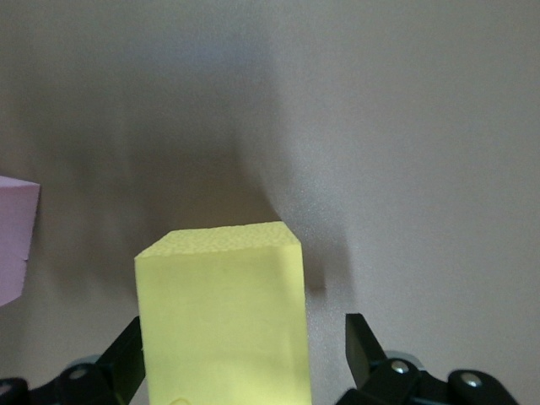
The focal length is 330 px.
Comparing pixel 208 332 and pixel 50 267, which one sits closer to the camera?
pixel 208 332

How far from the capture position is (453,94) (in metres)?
0.178

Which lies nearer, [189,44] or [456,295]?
[189,44]

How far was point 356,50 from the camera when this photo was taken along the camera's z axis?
6.78 inches

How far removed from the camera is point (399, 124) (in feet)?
0.580

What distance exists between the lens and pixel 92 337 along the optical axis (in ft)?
0.560

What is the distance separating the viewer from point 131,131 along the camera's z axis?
0.543ft

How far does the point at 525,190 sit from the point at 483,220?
0.030 m

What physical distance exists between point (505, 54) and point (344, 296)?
0.161 metres

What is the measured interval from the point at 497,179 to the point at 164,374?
7.64 inches

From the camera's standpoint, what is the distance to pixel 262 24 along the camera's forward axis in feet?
0.549

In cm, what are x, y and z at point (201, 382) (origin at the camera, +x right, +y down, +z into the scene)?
(-2.5, 6.3, 11.5)

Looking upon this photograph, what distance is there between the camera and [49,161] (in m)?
0.163

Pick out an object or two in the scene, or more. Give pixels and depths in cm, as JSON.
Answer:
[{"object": "pale yellow cube", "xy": [224, 316], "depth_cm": 11.4}]

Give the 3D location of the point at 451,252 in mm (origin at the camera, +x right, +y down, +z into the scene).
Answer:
(102, 28, 184)

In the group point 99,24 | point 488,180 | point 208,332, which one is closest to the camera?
point 208,332

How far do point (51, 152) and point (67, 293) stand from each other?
73 mm

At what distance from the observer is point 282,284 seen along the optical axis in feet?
0.380
